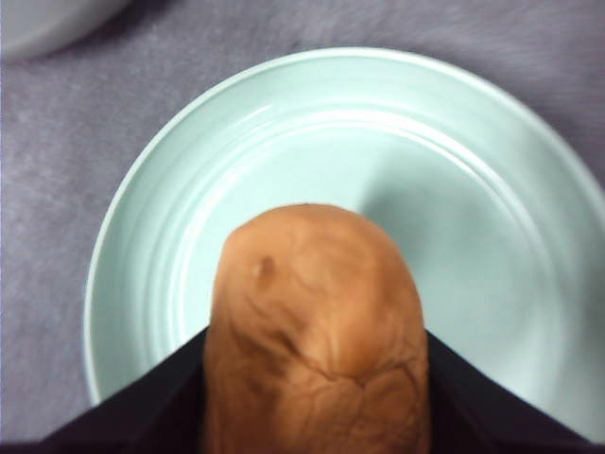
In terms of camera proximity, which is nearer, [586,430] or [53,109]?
[586,430]

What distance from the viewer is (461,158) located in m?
0.161

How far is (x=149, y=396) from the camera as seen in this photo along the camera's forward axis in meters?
0.080

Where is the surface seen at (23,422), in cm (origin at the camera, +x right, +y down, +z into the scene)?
(-14.4, 9.9, 21.4)

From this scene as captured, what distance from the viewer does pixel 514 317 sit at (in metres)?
0.153

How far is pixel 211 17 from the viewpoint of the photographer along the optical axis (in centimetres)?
20.8

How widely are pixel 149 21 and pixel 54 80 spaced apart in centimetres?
6.3

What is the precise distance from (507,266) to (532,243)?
0.038ft

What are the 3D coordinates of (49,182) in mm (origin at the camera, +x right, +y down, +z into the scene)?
(-136, -23, 224)

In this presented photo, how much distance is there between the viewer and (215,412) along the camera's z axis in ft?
0.275

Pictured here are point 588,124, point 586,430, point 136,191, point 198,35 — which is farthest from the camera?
point 198,35

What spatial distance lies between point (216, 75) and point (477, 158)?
4.90 inches

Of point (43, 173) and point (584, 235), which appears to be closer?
point (584, 235)

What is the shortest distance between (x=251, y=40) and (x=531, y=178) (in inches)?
5.35

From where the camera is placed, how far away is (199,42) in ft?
0.683

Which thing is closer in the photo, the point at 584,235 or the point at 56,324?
the point at 584,235

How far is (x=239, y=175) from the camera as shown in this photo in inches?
7.27

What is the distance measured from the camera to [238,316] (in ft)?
0.286

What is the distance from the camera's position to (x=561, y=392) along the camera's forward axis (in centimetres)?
14.5

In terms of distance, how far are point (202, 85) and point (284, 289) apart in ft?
0.495

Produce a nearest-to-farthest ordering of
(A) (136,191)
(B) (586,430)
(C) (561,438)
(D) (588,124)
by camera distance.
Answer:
(C) (561,438), (B) (586,430), (D) (588,124), (A) (136,191)

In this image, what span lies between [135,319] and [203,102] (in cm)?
9.8

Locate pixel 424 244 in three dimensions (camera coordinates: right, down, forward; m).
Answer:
(0.044, 0.007, 0.163)
